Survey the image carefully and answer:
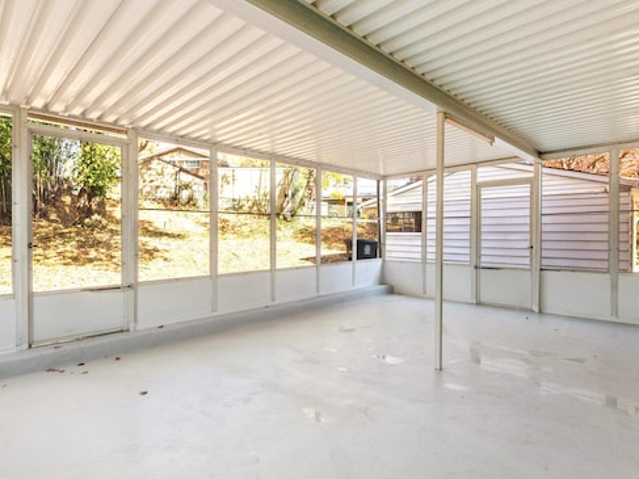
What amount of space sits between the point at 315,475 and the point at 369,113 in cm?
364

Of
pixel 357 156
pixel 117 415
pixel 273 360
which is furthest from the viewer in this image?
pixel 357 156

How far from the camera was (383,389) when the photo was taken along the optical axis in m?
3.26

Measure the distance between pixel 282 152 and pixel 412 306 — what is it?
375 cm

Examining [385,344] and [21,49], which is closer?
[21,49]

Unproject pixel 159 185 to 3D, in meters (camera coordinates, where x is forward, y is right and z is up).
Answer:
(5.07, -2.23, 0.75)

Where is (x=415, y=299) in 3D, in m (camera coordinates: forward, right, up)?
(7.67, 2.00, -1.25)

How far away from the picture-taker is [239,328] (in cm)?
543

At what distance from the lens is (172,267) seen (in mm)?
5174

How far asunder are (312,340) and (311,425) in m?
2.15

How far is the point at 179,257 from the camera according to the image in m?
5.25

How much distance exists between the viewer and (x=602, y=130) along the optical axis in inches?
196

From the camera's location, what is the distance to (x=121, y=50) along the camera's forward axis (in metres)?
2.81

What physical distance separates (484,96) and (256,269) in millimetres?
4180

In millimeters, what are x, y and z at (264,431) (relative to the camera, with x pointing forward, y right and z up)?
(2565, -383, -1326)

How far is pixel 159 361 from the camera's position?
4.03m

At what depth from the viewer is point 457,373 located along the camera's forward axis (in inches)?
143

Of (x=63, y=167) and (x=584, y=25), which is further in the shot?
(x=63, y=167)

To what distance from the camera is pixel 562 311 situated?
242 inches

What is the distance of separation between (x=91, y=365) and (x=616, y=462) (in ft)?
14.8

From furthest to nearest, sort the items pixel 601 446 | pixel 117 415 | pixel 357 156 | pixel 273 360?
1. pixel 357 156
2. pixel 273 360
3. pixel 117 415
4. pixel 601 446

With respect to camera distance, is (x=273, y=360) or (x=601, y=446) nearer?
(x=601, y=446)

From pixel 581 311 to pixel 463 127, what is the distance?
4025mm
